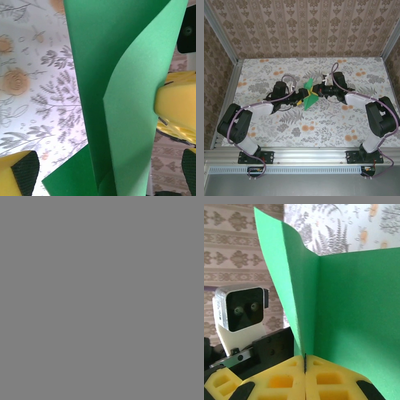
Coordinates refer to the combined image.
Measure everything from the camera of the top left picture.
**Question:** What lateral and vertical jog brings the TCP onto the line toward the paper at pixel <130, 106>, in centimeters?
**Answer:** Right by 0.9 centimeters / up by 3.7 centimeters

